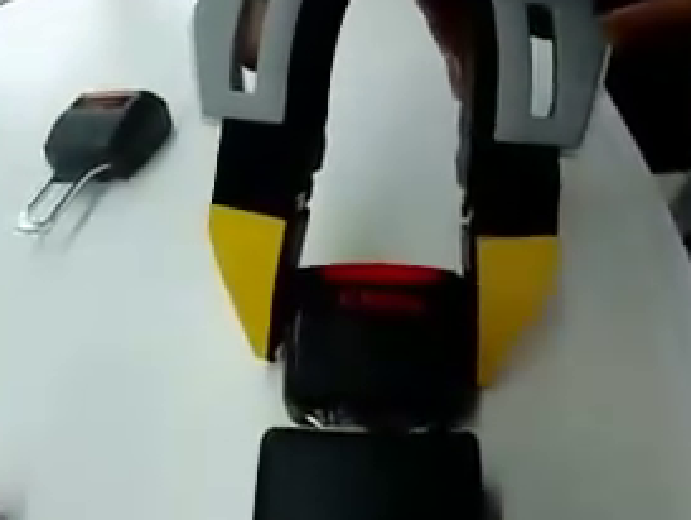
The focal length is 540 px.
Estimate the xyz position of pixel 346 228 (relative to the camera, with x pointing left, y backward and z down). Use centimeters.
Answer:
(0.0, -19.7, -1.2)

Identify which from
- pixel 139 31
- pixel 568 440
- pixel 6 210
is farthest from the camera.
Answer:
pixel 139 31

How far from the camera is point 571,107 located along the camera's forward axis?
117 millimetres

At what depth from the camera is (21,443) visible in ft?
0.48

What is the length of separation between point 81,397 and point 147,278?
0.05m

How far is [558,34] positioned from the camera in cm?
11.0

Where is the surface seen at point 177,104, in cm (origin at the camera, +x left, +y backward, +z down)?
(8.7, -26.6, -8.5)

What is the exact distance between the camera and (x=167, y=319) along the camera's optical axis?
175 mm

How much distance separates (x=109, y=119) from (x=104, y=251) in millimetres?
63

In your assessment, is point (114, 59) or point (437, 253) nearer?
point (437, 253)

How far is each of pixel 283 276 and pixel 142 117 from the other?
136mm

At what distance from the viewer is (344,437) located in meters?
0.11

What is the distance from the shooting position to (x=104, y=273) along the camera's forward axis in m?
0.19

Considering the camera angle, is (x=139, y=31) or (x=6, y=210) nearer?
(x=6, y=210)

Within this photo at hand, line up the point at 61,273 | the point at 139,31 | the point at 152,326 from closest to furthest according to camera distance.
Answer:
the point at 152,326
the point at 61,273
the point at 139,31

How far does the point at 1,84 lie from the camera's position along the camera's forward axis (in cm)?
33.4

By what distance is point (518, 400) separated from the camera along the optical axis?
0.488 ft

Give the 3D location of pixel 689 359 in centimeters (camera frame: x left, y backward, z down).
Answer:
(-11.8, -15.4, 2.9)

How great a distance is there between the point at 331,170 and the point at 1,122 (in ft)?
0.78

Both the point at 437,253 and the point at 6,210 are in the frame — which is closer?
the point at 437,253

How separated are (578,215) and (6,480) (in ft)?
0.75

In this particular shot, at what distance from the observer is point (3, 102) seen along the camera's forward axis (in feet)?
1.02

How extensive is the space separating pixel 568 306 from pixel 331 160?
113mm
